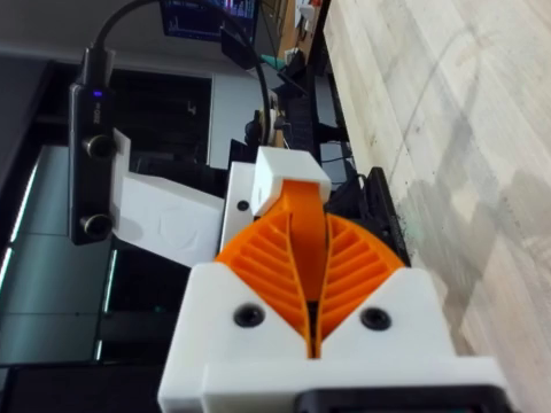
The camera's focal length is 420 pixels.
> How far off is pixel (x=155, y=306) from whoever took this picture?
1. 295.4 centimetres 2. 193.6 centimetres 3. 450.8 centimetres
1. 295.4 centimetres
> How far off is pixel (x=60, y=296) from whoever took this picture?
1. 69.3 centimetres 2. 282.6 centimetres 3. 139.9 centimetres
2. 282.6 centimetres
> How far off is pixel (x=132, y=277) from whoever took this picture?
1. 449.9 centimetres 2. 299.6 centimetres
2. 299.6 centimetres
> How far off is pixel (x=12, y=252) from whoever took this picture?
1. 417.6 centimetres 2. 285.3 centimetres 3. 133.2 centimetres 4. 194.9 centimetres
2. 285.3 centimetres
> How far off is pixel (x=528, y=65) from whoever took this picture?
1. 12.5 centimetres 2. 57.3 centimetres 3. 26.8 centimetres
3. 26.8 centimetres
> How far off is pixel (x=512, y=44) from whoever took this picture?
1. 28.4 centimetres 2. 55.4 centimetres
1. 28.4 centimetres
